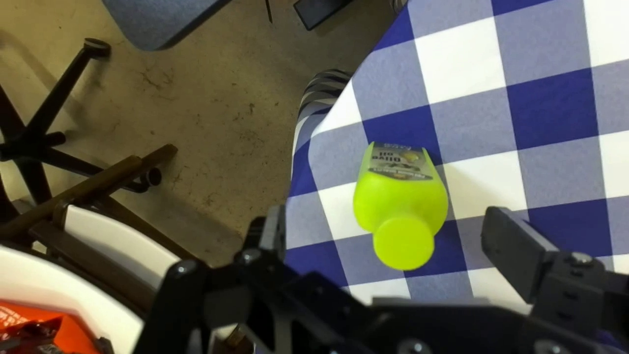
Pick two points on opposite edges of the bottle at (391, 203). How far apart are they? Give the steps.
Physical size ≈ 3.9 cm
Edge pixels: (353, 194), (445, 217)
Size in the image = √((445 − 353)² + (217 − 194)²) = 95 px
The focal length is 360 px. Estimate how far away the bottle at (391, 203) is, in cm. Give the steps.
Distance from the camera = focal length × physical size / size in the image = 360 × 3.9 / 95 = 14.8 cm
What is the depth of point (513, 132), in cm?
21.8
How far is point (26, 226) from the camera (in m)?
0.70
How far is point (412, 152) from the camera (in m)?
0.20
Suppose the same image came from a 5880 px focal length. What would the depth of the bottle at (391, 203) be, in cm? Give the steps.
Distance from the camera = focal length × physical size / size in the image = 5880 × 3.9 / 95 = 241.4 cm
